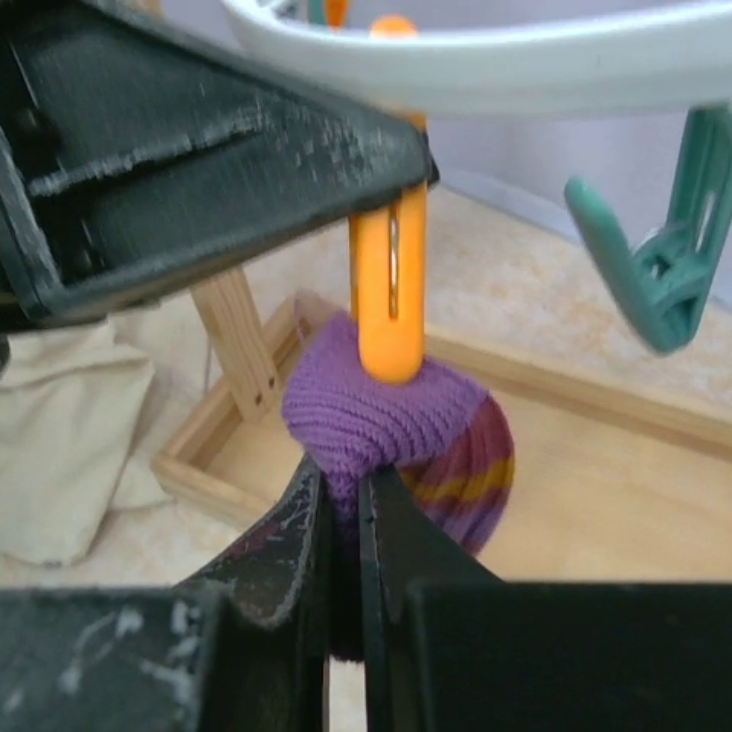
The maximum extent of the orange clip located at (388, 232) is roughly 1.5 inches.
To fit around the orange clip located at (388, 232), the fingers should spread 0.6 inches.
Looking through the camera, the teal clip located at (656, 278) is about 5.4 inches away.
In camera coordinates, the orange clip located at (388, 232) has a depth of 5.6 inches.
